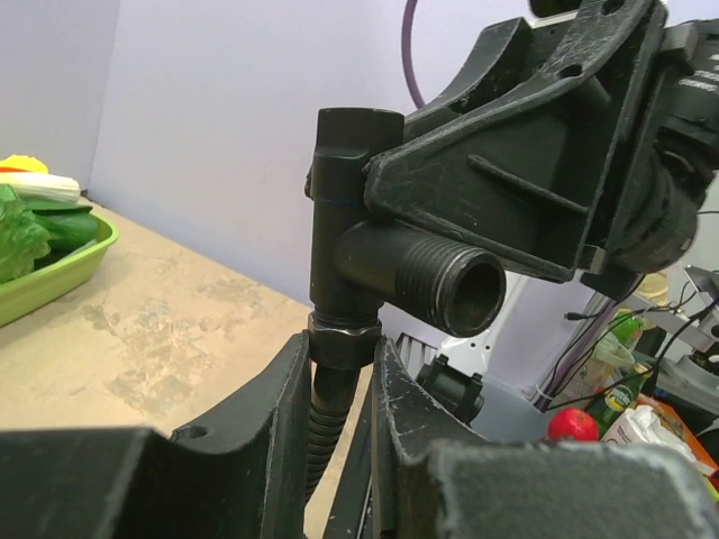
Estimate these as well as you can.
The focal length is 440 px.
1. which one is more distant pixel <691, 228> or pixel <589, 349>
pixel <589, 349>
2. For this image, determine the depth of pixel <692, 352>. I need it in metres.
1.280
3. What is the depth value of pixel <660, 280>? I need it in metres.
0.764
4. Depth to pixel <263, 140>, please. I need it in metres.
0.824
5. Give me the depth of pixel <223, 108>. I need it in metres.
0.820
